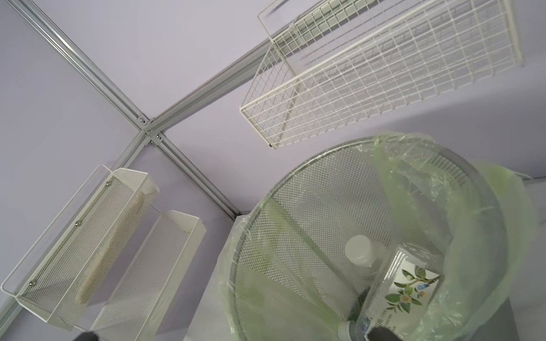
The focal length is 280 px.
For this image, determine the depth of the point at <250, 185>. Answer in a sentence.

I'd estimate 32.6in.

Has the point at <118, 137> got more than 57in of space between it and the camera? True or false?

False.

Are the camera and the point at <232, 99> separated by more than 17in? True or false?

True.

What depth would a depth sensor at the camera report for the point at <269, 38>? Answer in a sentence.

It's about 18.9in away.

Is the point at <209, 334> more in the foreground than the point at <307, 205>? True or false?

False.

